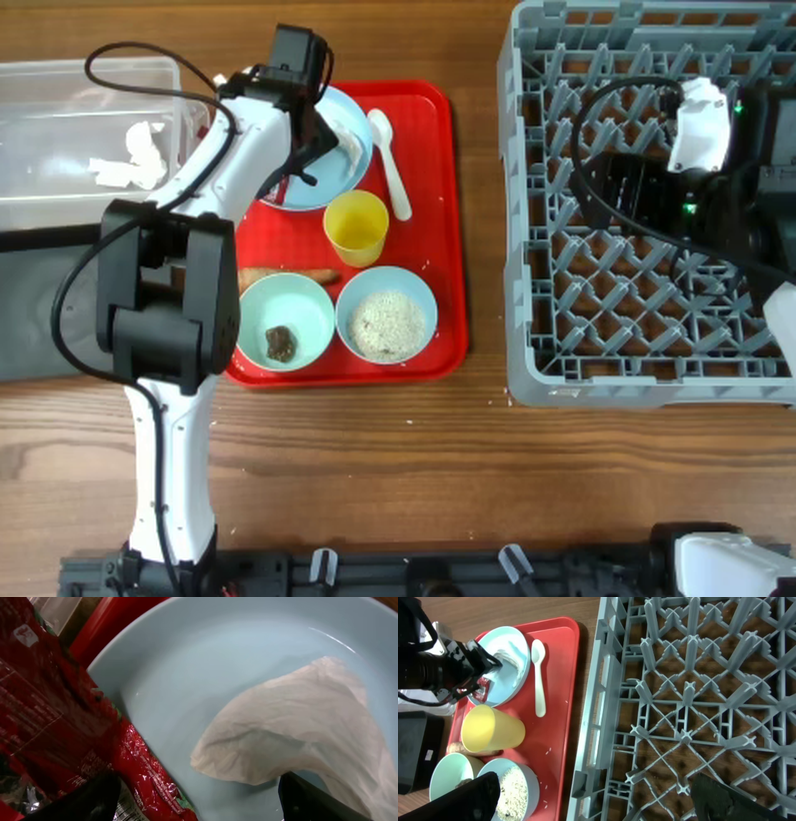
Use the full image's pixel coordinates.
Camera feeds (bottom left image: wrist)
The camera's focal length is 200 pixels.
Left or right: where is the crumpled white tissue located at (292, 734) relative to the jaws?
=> right
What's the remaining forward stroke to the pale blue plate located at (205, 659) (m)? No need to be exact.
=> 0.03 m
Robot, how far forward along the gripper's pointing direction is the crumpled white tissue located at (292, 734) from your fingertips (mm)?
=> 14 mm
